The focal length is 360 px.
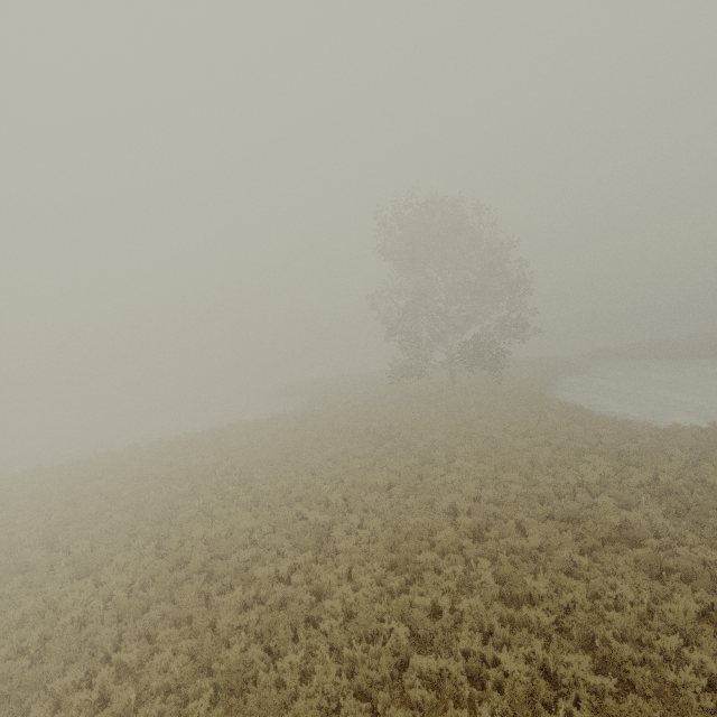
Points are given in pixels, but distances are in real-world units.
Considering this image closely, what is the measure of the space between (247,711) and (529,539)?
26.0ft

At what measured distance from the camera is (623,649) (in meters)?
7.20

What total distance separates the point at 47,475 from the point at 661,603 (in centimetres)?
2943

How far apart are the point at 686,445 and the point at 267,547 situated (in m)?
17.9

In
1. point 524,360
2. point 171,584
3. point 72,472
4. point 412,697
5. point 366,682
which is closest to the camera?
point 412,697

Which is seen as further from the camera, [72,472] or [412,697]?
[72,472]

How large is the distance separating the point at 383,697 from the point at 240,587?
4.72 m

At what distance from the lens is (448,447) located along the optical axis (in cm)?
1897

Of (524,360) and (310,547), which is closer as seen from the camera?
(310,547)

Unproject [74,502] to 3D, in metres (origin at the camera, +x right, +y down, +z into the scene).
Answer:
(-13.54, 6.86, 17.09)

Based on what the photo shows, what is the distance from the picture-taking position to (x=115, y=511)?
1566 cm

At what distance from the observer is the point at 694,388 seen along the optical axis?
27.3 metres

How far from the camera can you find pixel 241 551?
36.9 ft

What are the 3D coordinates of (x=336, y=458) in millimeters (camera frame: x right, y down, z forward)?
(-1209, 5550, 19844)

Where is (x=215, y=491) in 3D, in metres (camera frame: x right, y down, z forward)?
(-6.67, 6.20, 16.73)

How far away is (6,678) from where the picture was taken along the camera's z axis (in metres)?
8.10

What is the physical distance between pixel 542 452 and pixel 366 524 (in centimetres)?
934

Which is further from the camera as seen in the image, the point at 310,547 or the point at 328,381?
the point at 328,381

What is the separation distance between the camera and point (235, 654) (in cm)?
749

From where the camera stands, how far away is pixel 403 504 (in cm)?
1365

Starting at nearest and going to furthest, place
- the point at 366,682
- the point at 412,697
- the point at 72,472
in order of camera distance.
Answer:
the point at 412,697 < the point at 366,682 < the point at 72,472
